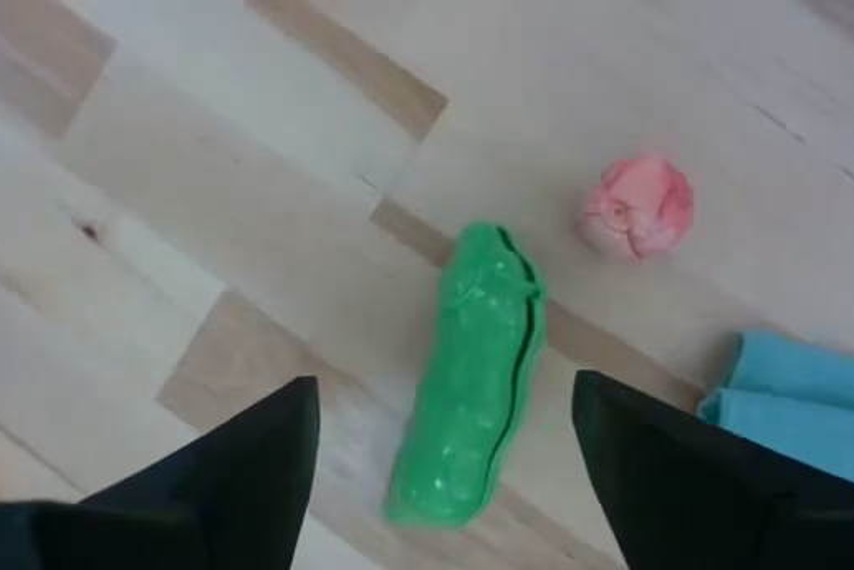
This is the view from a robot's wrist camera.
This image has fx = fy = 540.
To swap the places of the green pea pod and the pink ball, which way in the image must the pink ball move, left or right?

left

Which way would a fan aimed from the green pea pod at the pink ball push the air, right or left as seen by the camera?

right

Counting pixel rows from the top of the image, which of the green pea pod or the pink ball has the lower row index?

the pink ball

